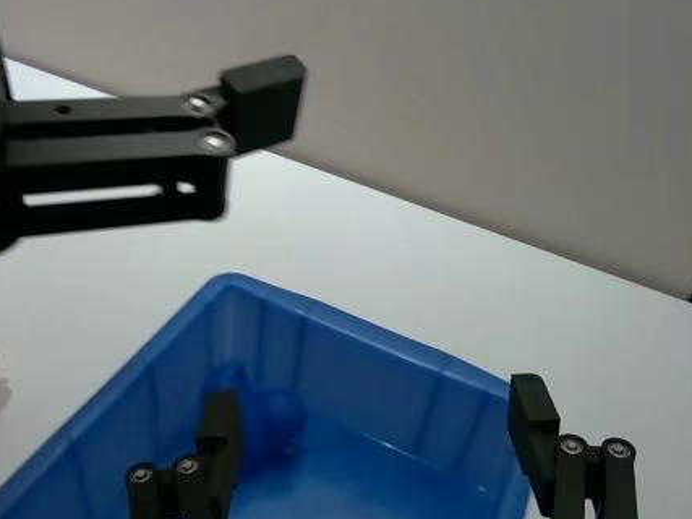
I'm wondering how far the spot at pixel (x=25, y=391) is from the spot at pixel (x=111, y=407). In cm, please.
11.8cm
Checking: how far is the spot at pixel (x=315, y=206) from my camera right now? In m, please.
0.523m
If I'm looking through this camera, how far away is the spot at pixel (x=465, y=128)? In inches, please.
19.6in
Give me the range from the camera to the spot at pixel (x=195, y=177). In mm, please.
135mm
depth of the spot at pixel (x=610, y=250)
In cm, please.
50.2cm
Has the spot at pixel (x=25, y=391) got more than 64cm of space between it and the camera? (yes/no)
no
